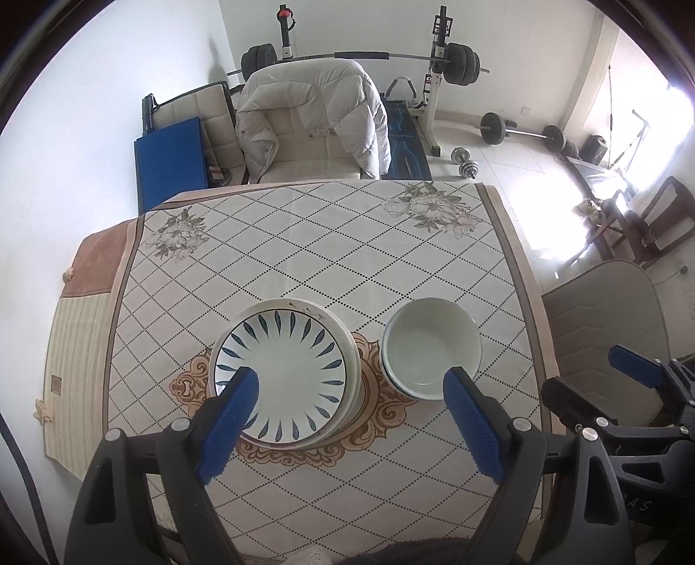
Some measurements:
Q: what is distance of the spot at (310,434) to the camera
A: Looks like 29.1 centimetres.
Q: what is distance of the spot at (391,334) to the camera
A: Looks like 30.6 centimetres.
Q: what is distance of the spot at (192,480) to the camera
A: Looks like 5.1 centimetres.
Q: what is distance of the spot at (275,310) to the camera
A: Looks like 35.9 centimetres.
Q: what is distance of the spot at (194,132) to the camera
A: Looks like 78.2 centimetres.
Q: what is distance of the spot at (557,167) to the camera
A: Looks like 167.2 centimetres.
